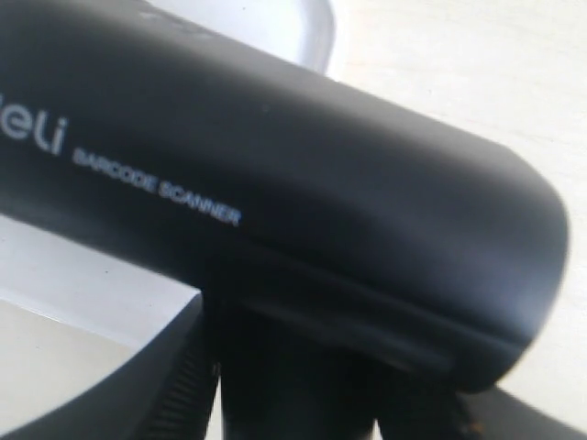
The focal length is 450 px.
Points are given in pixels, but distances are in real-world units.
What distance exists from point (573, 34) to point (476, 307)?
0.163 m

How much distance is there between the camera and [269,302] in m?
0.069

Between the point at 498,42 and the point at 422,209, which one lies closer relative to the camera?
the point at 422,209

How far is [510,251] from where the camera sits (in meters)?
0.063

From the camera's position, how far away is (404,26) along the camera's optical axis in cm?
18.9

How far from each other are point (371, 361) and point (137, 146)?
0.056 m

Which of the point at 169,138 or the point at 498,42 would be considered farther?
the point at 498,42

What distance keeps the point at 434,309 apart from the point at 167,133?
0.145 feet

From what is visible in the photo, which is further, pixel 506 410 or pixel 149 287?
pixel 149 287

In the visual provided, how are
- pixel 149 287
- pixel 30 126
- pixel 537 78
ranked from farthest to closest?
pixel 149 287, pixel 537 78, pixel 30 126

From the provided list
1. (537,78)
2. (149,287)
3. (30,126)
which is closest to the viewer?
(30,126)

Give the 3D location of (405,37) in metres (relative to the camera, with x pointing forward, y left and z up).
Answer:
(0.190, -0.048, 0.069)

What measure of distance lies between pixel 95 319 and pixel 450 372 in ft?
0.728

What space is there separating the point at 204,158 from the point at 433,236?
3.3 centimetres

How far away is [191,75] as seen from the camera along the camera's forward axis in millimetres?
64

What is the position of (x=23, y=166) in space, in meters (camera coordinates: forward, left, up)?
(0.063, 0.037, 0.005)

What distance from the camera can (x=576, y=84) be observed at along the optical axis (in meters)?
0.180

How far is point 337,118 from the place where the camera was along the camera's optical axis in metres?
0.066

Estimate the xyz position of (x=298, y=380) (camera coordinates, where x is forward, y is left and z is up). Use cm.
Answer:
(8.0, -0.1, -3.1)

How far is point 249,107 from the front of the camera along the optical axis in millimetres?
64

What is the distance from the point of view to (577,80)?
17.9 centimetres

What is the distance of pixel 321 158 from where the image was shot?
63mm

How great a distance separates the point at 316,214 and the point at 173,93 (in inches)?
1.01
